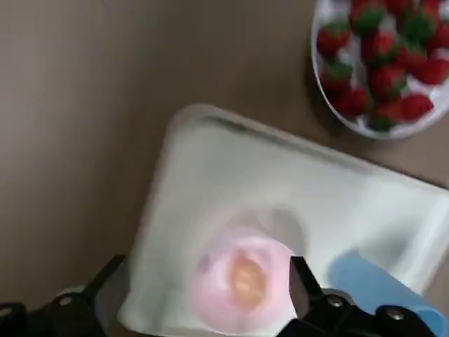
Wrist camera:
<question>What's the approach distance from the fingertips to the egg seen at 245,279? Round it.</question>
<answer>14 cm</answer>
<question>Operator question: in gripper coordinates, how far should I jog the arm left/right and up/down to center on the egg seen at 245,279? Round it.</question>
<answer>right: 3 cm, then down: 9 cm</answer>
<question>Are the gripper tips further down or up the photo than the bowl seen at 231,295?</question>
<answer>up</answer>
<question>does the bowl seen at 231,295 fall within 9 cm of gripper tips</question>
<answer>no</answer>
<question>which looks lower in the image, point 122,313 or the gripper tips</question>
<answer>point 122,313</answer>
